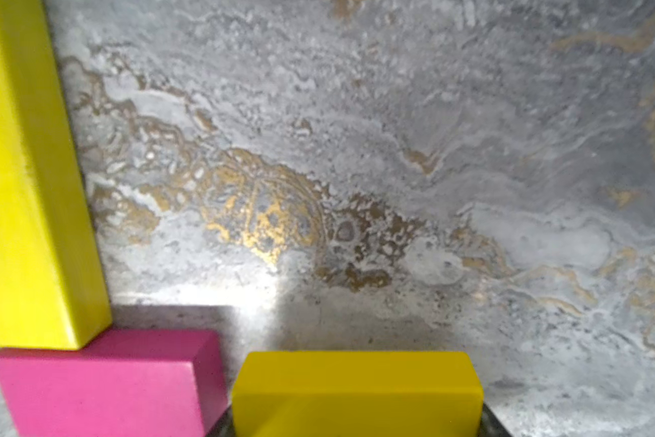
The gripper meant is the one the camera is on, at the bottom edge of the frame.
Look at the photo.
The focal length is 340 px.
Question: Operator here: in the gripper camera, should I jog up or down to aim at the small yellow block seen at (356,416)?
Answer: up

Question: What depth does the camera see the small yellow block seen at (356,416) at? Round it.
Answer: 0.08 meters

